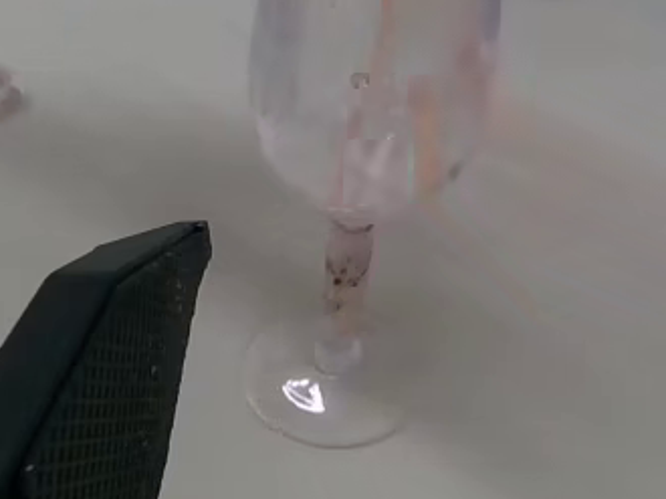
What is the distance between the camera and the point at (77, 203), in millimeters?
~358 millimeters.
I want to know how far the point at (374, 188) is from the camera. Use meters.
~0.215 meters.
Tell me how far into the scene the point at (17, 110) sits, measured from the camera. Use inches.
~16.0 inches.
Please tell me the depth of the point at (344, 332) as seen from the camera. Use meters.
~0.284 meters.
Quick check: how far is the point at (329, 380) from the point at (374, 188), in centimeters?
~10.6 centimeters.
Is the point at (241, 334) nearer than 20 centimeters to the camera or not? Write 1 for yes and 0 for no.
0
